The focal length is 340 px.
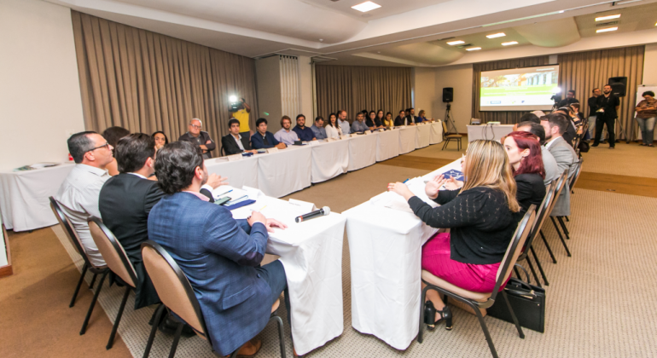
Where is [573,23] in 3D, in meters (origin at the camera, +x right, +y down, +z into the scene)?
(4.79, -3.04, 6.60)

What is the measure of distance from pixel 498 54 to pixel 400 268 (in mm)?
10570

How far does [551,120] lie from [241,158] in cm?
312

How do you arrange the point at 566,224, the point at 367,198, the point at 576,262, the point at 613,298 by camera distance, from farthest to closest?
the point at 367,198, the point at 566,224, the point at 576,262, the point at 613,298

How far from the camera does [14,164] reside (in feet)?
11.8

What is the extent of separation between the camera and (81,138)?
2.15 metres

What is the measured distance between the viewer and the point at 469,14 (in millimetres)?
4855

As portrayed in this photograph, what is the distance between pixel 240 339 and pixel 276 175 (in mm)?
3167

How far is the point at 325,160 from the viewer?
17.0ft

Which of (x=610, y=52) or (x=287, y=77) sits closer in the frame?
(x=287, y=77)

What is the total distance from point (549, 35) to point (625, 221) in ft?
18.4

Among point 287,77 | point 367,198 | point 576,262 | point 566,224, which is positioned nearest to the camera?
point 576,262

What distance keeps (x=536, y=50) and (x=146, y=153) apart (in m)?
10.8

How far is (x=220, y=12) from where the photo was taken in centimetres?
430

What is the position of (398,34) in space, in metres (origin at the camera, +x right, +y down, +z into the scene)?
(1.19, -2.47, 5.77)

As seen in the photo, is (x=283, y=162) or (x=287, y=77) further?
(x=287, y=77)

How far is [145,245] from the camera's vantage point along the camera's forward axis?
1134mm

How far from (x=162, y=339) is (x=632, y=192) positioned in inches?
213

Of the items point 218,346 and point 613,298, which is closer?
point 218,346

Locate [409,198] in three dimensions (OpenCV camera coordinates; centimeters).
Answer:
(39, 9, 162)

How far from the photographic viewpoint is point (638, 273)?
2336 mm

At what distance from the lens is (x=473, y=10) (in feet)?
15.7

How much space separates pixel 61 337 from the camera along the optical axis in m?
1.84
